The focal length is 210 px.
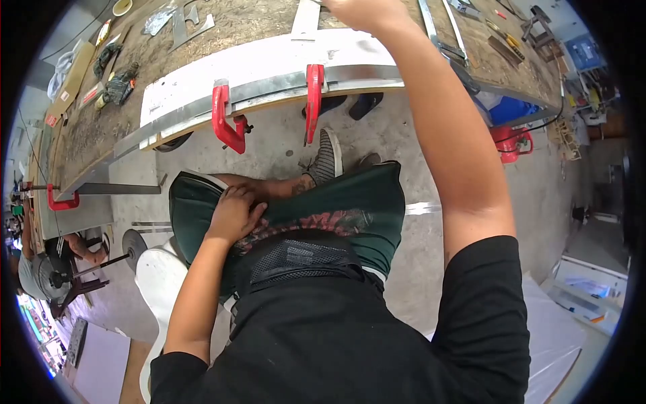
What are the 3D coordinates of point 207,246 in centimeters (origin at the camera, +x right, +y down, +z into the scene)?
(-21.1, 7.6, 33.7)

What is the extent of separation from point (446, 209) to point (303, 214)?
1.015 feet

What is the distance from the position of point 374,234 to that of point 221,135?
14.36 inches

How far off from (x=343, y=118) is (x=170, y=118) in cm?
93.1

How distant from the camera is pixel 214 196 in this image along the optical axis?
1.400ft

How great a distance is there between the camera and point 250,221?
40.7cm

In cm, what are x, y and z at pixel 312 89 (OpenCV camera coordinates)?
(-1.0, -13.4, 21.4)

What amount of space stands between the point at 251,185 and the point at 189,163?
0.782m

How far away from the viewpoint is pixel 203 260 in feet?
1.051

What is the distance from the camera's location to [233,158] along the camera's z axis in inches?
39.89

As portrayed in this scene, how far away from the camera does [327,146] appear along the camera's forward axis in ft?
1.971

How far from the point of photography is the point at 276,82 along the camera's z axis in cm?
23.1

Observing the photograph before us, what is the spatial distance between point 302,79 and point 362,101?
3.006 feet

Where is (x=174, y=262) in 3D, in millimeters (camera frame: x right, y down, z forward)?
(-560, 222, 626)

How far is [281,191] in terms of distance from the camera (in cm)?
56.1

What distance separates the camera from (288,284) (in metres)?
0.289

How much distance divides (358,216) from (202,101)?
0.379m

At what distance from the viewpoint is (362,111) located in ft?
3.382
